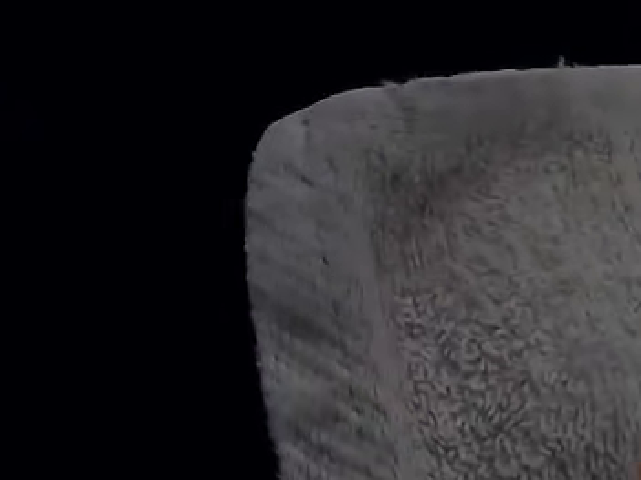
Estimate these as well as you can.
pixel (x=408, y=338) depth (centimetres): 13.6
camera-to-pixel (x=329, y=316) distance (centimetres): 13.5
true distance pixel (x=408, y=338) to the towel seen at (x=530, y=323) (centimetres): 1.8
